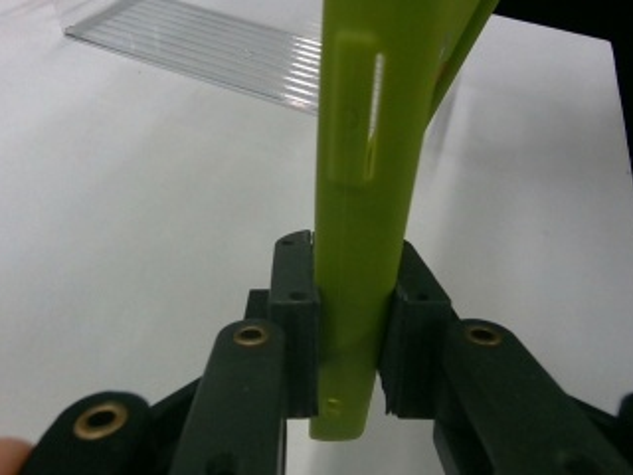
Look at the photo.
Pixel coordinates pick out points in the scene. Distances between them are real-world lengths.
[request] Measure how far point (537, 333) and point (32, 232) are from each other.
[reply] 9.3 inches
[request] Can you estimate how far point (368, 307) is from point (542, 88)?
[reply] 13.7 inches
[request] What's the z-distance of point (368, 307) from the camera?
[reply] 3.3 inches
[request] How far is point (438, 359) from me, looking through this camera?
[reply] 3.1 inches
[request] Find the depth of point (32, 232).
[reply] 7.5 inches
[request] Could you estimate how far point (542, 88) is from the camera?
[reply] 13.9 inches
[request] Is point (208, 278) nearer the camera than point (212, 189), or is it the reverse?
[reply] point (208, 278)
